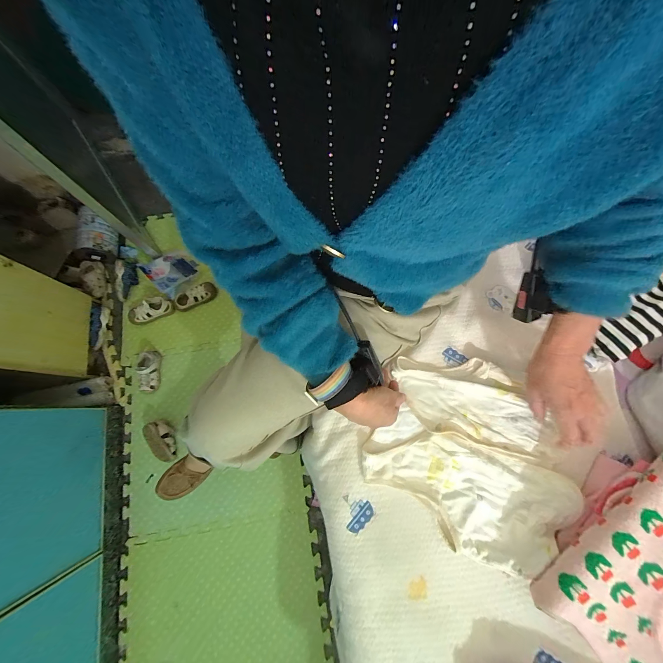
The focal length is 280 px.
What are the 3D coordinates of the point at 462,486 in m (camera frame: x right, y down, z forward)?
(0.192, 0.227, 0.409)

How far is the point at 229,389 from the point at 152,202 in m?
1.089

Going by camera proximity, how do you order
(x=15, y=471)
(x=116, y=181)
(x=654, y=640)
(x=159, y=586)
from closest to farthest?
(x=654, y=640) → (x=15, y=471) → (x=159, y=586) → (x=116, y=181)

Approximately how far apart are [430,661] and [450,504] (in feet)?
0.619

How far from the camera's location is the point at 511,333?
1.584 feet

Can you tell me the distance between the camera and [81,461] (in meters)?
0.732

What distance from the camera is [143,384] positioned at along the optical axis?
89.8cm

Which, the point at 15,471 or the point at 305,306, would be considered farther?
the point at 15,471

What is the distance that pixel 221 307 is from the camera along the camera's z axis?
1009mm

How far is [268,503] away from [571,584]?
0.751m

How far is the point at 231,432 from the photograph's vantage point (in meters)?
0.353

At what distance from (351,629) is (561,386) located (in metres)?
0.441

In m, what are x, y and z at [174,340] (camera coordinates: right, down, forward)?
(-0.546, 0.031, 0.971)

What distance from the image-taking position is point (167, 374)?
3.113 feet

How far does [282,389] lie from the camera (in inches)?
14.90

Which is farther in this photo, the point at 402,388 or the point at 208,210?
the point at 402,388

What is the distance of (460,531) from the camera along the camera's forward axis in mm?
386

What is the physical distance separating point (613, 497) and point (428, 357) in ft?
0.941

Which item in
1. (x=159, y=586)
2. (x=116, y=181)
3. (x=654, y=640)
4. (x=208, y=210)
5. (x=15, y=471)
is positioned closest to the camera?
(x=208, y=210)

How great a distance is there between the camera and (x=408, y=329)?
39.5cm

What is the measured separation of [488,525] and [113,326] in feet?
3.762

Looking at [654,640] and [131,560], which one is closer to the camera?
[654,640]

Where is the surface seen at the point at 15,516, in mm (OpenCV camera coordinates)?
(-646, 378, 571)
